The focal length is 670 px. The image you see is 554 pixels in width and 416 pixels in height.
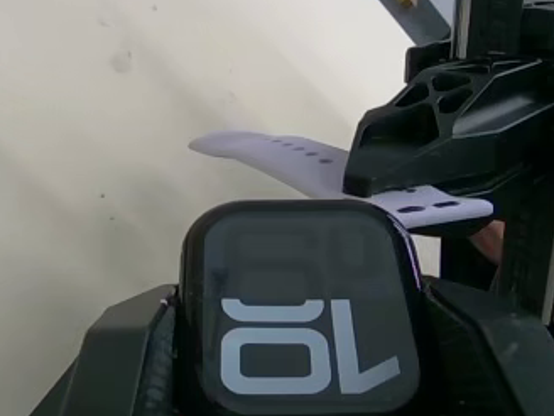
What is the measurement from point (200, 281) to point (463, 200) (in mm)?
59

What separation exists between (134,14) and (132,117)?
63 mm

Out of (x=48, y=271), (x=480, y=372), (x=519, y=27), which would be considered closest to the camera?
(x=480, y=372)

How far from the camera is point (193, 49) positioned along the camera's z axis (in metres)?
0.323

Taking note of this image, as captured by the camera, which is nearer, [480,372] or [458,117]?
[480,372]

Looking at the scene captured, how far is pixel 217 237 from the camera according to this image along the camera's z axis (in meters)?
0.095

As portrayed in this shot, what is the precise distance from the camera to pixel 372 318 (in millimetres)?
88

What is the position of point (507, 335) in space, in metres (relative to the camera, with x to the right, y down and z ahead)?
(0.026, 0.014, 0.075)

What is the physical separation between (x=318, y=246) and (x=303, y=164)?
55 millimetres

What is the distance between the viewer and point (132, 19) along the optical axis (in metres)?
0.299

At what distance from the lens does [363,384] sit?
8.2 cm

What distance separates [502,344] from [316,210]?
3.6 cm

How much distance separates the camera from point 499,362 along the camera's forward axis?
70 mm

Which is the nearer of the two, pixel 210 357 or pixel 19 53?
pixel 210 357

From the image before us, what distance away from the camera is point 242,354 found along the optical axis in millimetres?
84

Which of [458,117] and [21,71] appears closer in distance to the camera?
[458,117]

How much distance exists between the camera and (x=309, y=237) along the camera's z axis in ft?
0.316

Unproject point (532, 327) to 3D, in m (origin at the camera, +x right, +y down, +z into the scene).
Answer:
(0.029, 0.014, 0.076)

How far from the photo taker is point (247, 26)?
1.234 feet

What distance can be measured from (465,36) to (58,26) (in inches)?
6.49

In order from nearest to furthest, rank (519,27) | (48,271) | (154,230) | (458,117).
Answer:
1. (458,117)
2. (519,27)
3. (48,271)
4. (154,230)

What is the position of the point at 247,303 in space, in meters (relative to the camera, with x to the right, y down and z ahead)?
(-0.004, 0.013, 0.089)

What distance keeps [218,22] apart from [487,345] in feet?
1.011
